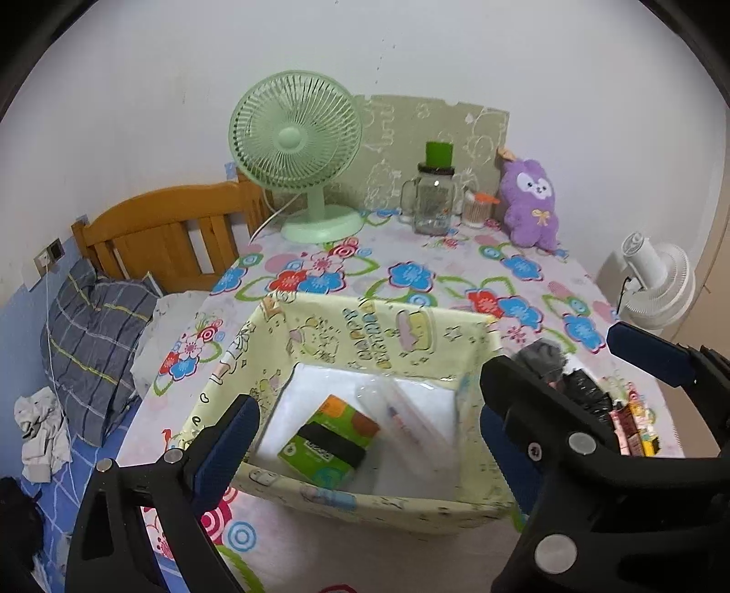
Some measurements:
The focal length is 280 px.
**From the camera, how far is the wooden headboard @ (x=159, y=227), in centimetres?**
64.8 centimetres

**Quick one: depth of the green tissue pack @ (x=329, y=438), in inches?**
8.0 inches

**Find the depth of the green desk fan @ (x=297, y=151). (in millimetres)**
360 millimetres

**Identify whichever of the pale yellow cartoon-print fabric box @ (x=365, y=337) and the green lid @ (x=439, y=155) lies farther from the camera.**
The green lid

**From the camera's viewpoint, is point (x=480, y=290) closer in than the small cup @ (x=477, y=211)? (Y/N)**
Y

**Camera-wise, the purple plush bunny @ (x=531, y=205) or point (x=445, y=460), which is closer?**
Point (x=445, y=460)

